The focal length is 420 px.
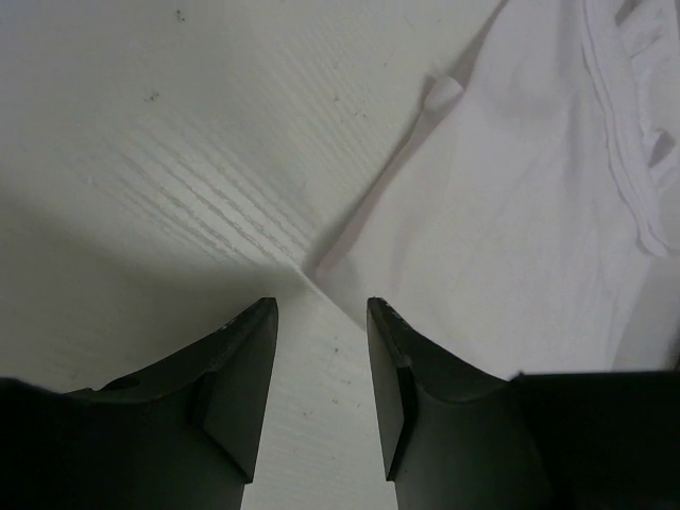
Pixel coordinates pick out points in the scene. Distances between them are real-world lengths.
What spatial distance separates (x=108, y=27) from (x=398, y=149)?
4.46 inches

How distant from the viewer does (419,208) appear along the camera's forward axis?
0.19m

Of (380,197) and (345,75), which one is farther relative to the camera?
(380,197)

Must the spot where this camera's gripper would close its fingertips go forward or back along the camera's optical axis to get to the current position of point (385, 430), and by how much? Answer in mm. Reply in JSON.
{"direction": "back", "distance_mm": 43}

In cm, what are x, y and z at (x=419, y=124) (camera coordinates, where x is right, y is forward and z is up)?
(3.8, 18.3, 6.0)

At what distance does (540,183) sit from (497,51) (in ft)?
0.29

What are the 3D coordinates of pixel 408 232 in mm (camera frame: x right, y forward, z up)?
(35, 191, 13)

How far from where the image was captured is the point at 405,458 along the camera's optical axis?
3.04 inches

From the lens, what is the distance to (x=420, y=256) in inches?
7.84

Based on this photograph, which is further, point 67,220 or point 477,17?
point 477,17

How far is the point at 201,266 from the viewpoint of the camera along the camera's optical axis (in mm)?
134

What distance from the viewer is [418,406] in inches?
2.61

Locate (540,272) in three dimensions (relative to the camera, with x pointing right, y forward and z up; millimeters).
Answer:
(141, 278, -8)

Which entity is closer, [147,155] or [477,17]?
[147,155]

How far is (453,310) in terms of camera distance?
0.735ft

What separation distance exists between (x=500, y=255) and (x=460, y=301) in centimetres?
4.2

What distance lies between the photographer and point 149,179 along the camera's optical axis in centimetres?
11.9

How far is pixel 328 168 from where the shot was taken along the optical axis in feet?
0.52

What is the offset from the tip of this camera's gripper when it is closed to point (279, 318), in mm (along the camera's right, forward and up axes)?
(-15, 6, -5)

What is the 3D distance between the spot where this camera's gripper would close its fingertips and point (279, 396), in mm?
42

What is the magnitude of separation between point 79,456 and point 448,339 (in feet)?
0.67

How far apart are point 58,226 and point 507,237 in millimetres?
223

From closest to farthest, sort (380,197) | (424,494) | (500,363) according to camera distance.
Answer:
(424,494) → (380,197) → (500,363)

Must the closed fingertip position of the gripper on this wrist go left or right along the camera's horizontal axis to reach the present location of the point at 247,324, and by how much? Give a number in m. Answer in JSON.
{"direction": "left", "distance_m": 0.019}

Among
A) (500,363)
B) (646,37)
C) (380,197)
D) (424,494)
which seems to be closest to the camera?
(424,494)

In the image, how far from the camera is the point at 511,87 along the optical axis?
220 mm

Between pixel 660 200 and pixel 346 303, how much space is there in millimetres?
409
